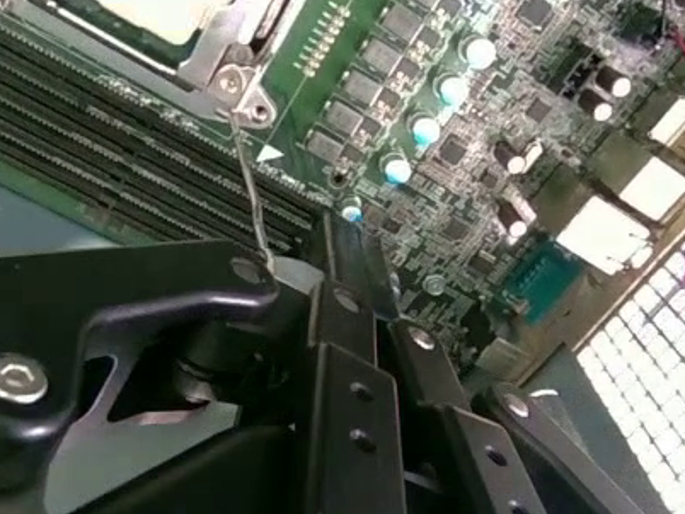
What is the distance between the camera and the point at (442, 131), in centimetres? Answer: Roughly 22 centimetres.
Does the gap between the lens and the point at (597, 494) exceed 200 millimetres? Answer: No.
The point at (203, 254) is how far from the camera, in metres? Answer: About 0.11 metres.
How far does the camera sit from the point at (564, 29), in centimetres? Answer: It's 20 centimetres away.
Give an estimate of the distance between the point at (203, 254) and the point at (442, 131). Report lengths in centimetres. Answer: Roughly 12 centimetres in a straight line.
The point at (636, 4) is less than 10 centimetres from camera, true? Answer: No.
